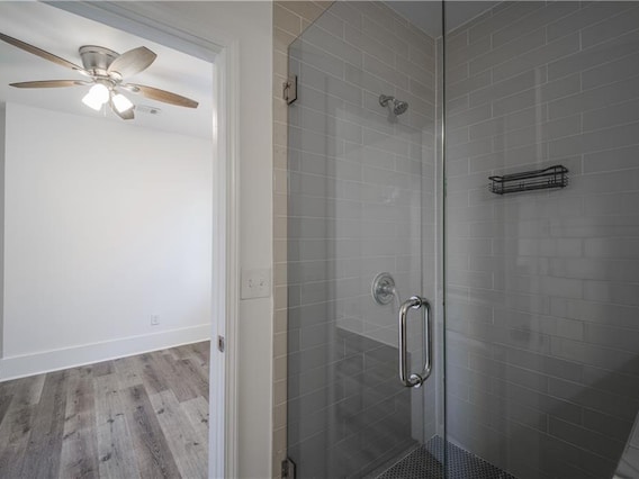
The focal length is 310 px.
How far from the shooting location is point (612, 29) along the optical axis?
1.28 meters

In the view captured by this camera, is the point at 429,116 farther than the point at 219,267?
Yes

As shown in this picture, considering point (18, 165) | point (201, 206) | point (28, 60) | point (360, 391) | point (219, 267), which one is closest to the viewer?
point (219, 267)

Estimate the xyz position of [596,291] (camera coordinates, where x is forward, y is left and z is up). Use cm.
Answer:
(137, -124, -23)

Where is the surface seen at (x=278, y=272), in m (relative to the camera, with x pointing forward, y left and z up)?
(1.39, 0.18, -0.15)

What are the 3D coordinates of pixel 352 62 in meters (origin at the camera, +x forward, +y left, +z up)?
(1.44, -0.16, 0.82)

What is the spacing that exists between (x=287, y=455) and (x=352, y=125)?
60.5 inches

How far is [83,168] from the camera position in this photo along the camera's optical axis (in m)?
3.34

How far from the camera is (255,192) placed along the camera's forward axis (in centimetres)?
131

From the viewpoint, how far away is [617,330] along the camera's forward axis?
130 centimetres

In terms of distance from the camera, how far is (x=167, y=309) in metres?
3.86

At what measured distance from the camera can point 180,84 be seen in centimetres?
262

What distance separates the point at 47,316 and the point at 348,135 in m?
3.59

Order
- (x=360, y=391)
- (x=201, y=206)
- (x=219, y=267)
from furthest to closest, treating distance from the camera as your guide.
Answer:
(x=201, y=206)
(x=360, y=391)
(x=219, y=267)

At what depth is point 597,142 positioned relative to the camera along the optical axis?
1339 mm

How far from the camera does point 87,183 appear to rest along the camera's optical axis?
336cm

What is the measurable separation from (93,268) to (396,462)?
348cm

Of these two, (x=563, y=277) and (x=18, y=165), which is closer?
(x=563, y=277)

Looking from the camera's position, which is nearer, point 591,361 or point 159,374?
point 591,361

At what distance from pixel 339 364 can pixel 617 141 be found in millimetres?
1529

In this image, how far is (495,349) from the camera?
5.75 feet

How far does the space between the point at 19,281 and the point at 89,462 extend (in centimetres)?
213

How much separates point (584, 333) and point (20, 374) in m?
4.47
